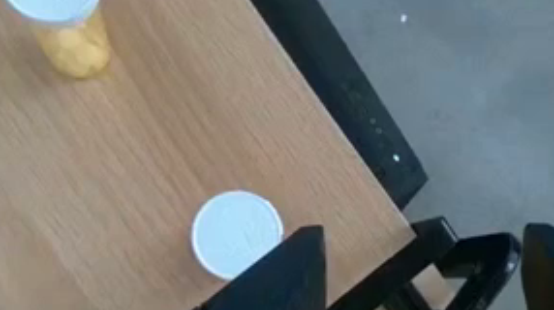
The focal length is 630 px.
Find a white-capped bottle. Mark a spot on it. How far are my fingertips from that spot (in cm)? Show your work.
Where the fingertips would meet: at (434, 248), depth ≈ 10.9 cm
White-capped bottle: at (239, 235), depth ≈ 18.4 cm
Forward = object depth - fingertip depth = 18.4 - 10.9 = 7.5 cm
Right of the fingertips ≈ -5.0 cm
Down from the fingertips ≈ 0.9 cm
Distance = √(forward² + right² + down²) = √(7.5² + (-5.0)² + 0.9²) = 9.1 cm
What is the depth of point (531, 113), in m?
1.481
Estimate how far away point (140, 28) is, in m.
0.257
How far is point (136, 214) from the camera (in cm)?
24.1
